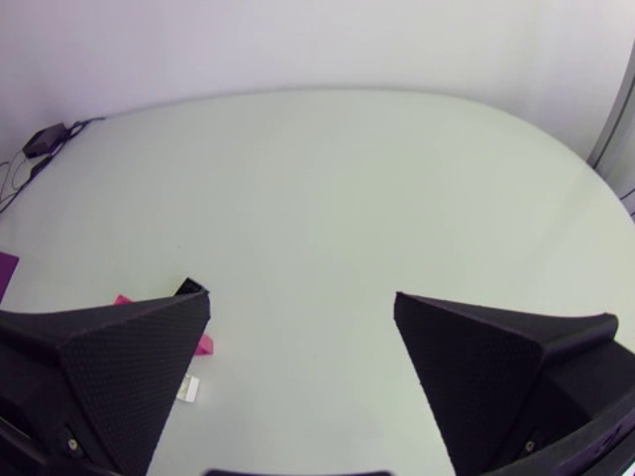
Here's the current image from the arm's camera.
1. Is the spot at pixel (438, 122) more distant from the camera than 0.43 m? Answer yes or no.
yes
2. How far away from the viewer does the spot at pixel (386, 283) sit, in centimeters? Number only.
37.5
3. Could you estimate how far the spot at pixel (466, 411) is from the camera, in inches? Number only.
2.6
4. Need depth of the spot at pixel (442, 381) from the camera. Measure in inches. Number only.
3.1
